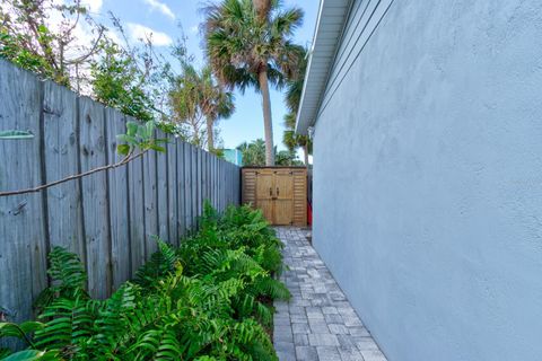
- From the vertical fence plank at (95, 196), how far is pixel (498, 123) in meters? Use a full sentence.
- The straight-line distance between the vertical fence plank at (95, 196) and pixel (498, 123) is 3.28 metres.
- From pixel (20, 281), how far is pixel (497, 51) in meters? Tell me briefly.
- The straight-line distance between pixel (20, 281) and pixel (497, 51) is 3.95 metres.
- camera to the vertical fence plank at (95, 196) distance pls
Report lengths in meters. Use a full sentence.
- Relative to the camera, the vertical fence plank at (95, 196) sits at a depth of 2.62 metres.
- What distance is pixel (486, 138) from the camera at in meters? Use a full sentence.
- Relative to the camera, pixel (486, 138) sits at a depth of 2.38 metres.
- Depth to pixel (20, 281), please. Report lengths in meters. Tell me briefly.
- The photo places pixel (20, 281) at a depth of 2.26 metres.
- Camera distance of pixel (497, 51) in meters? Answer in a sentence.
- The distance between the camera and pixel (497, 51) comes out to 2.34 metres.
